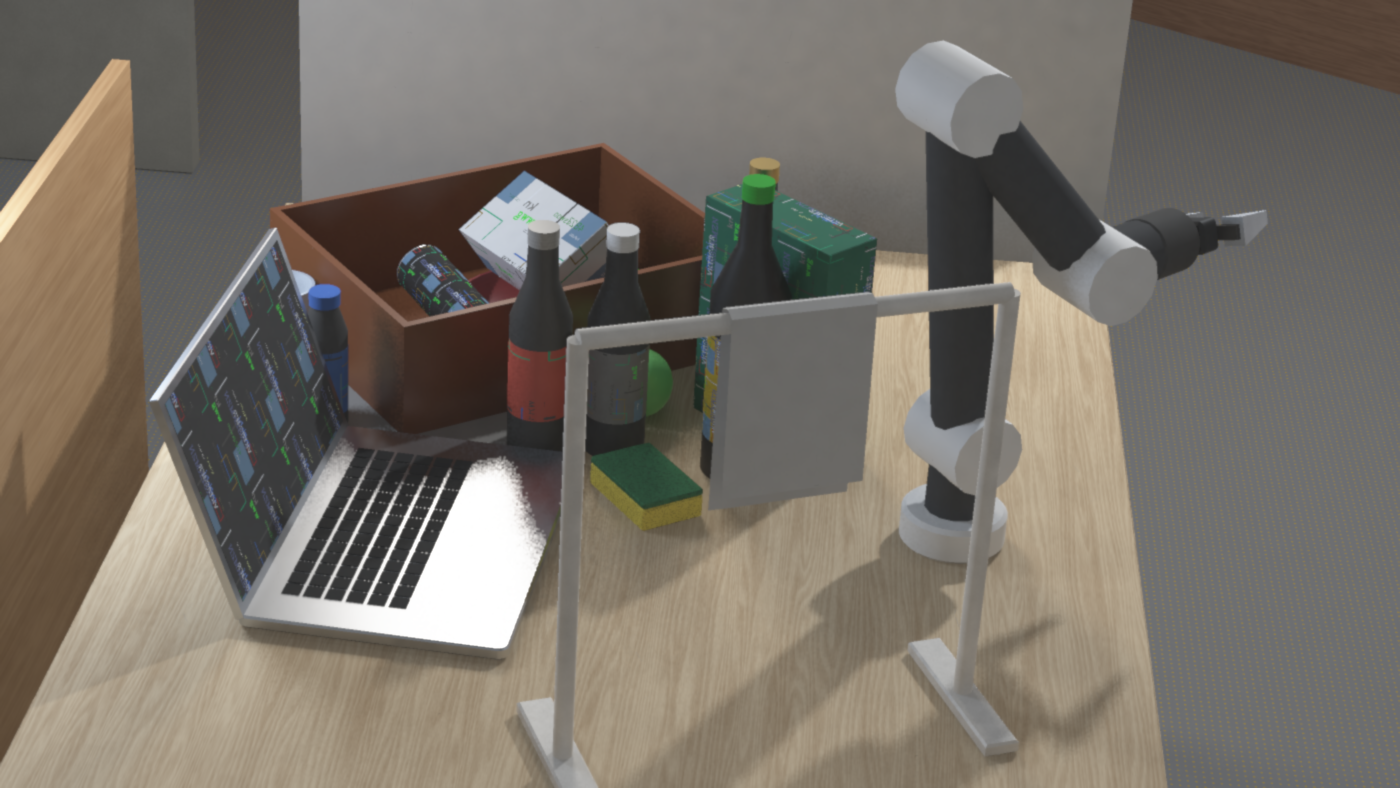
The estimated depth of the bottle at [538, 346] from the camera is 2.58 m.
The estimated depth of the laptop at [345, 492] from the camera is 2.53 m.
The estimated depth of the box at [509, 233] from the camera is 2.81 m.
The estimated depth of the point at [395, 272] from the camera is 2.93 m.
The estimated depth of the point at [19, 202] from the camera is 2.72 m.
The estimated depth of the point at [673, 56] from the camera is 3.15 m.
